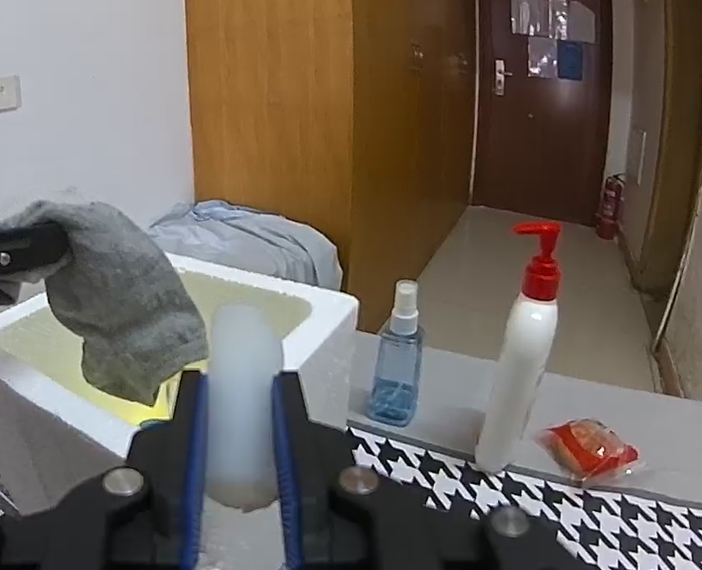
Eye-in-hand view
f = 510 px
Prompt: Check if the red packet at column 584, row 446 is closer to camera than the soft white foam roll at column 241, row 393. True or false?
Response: False

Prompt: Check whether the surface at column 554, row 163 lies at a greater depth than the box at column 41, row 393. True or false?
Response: True

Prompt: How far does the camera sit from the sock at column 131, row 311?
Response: 23.0 cm

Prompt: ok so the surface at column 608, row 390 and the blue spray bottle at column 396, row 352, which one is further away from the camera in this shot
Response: The surface at column 608, row 390

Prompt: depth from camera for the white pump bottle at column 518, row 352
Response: 34.3 cm

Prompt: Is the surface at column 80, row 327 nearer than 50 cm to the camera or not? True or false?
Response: True

